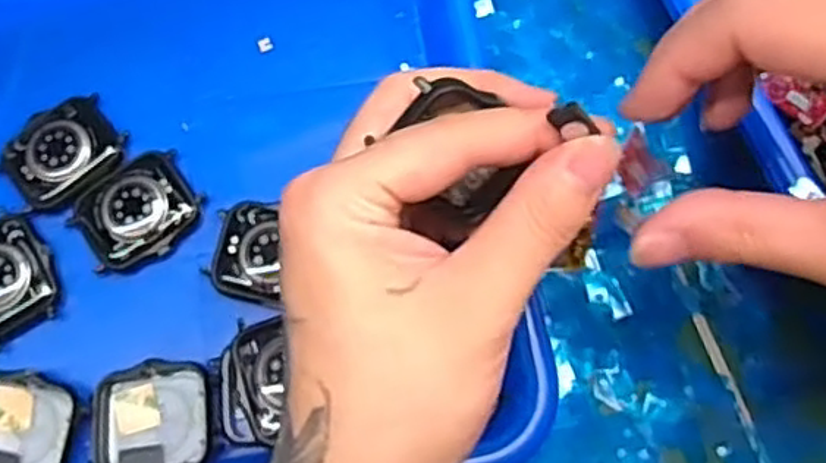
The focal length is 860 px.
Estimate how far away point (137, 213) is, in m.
0.332
